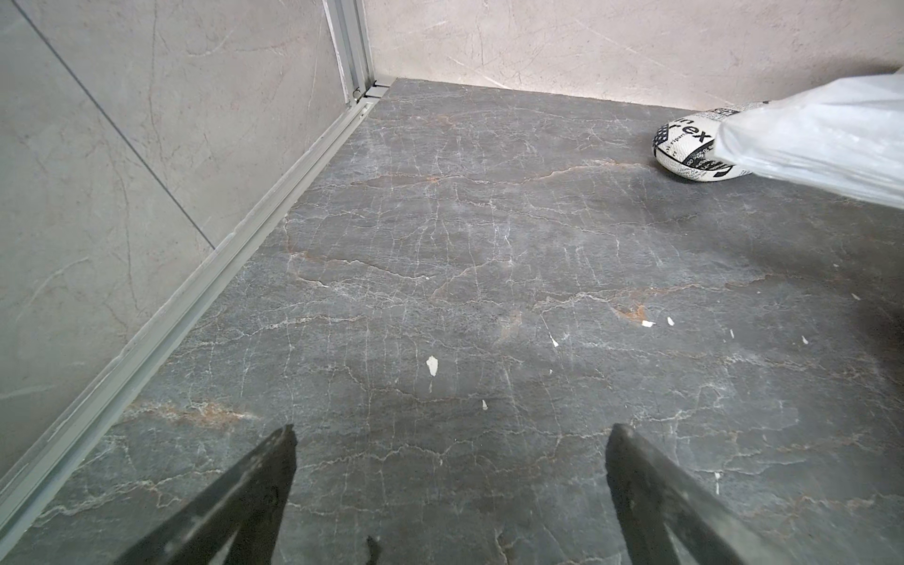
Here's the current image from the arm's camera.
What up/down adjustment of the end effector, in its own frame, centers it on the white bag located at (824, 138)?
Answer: Go 0.072 meters up.
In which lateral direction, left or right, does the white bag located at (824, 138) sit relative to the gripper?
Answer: Right, that's it.
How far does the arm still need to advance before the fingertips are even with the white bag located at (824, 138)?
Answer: Around 0.100 meters forward.
